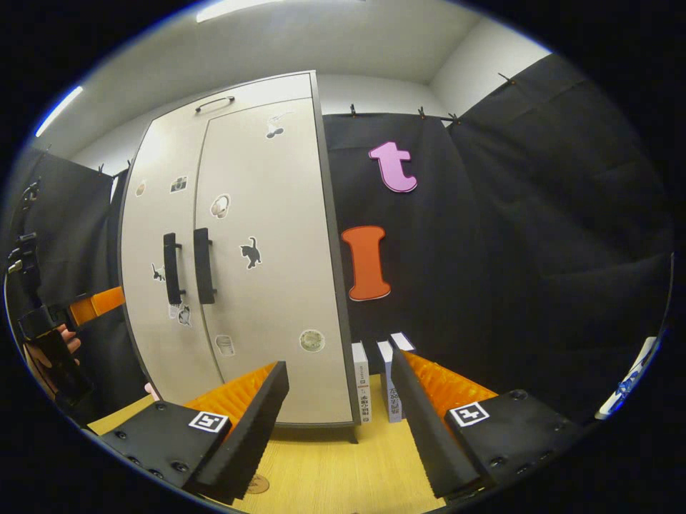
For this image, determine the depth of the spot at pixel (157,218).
37.8 cm
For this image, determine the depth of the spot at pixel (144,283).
37.1 cm
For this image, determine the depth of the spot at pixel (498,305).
89.2 cm
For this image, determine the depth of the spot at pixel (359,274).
92.1 cm
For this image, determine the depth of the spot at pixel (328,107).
103.8 cm
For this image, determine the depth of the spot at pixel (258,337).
37.2 cm
